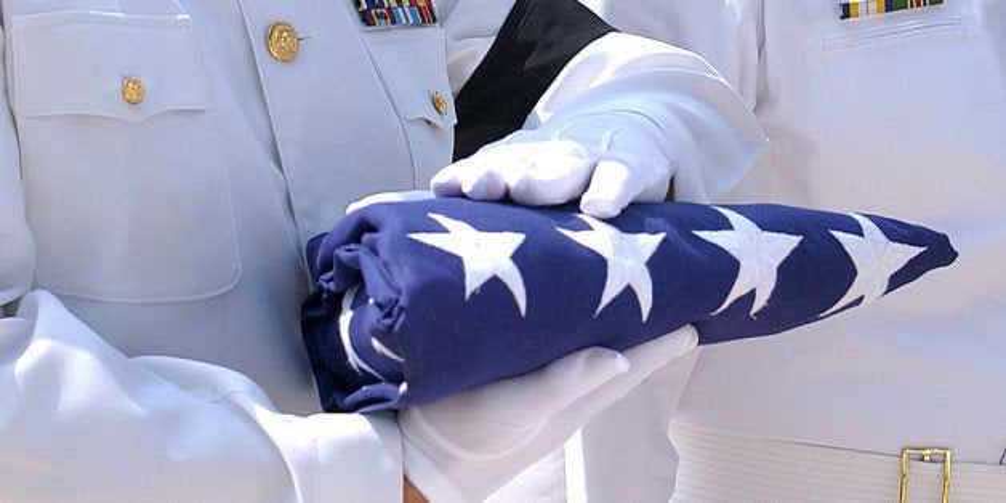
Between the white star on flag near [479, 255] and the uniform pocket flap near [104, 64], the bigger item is the uniform pocket flap.
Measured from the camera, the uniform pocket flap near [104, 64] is 1.9 m away.
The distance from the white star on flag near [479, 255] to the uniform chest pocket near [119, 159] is 0.3 m.
